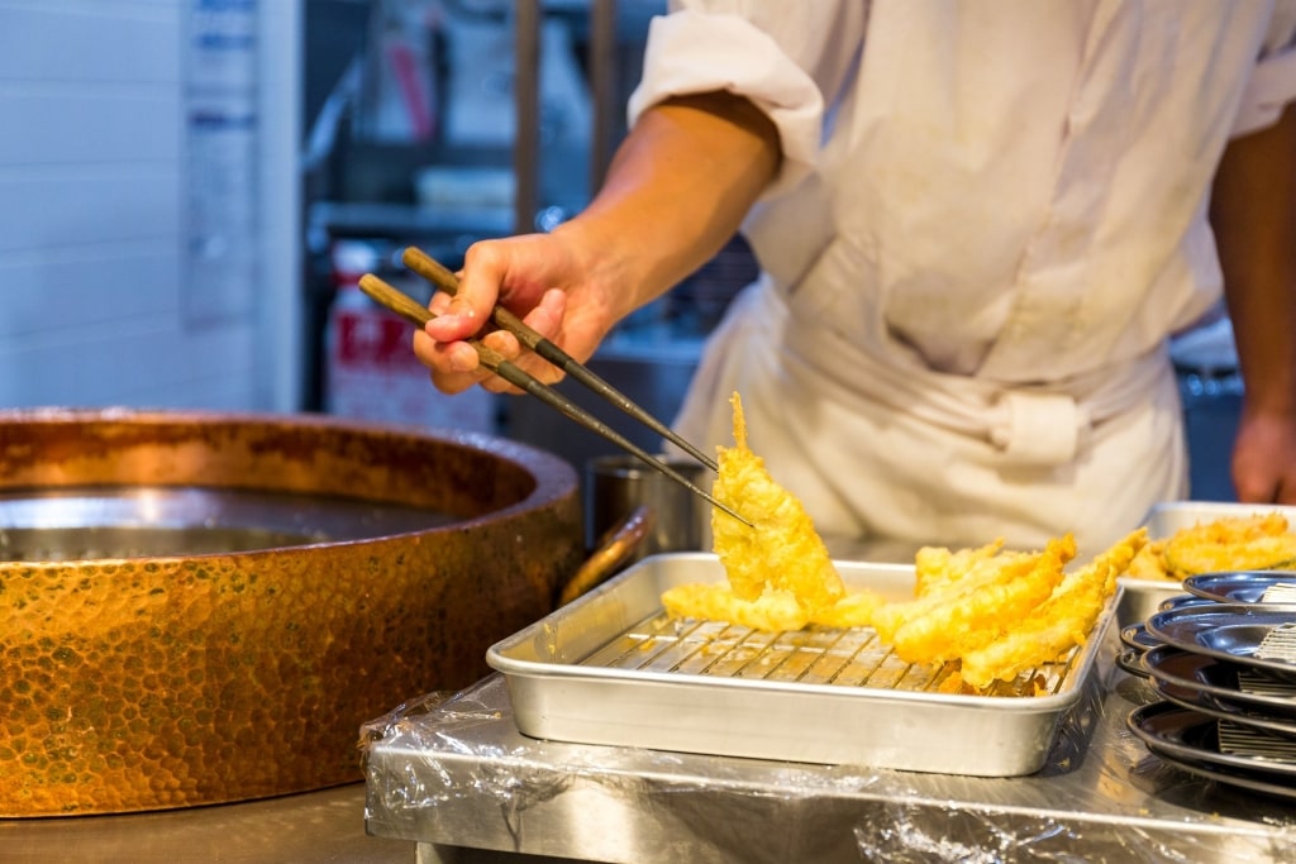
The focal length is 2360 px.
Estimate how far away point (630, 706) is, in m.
1.225
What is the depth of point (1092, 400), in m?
2.055
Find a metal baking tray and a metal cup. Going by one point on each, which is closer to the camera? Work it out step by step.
Metal baking tray: at (772, 682), depth ~ 119.9 cm
Metal cup: at (653, 493), depth ~ 175.9 cm
Depths: 119.9 < 175.9
Closer: metal baking tray
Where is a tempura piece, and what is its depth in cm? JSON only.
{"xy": [771, 535], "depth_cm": 138.7}
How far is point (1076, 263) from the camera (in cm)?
193.4
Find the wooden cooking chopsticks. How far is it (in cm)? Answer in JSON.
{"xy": [524, 380], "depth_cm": 139.6}
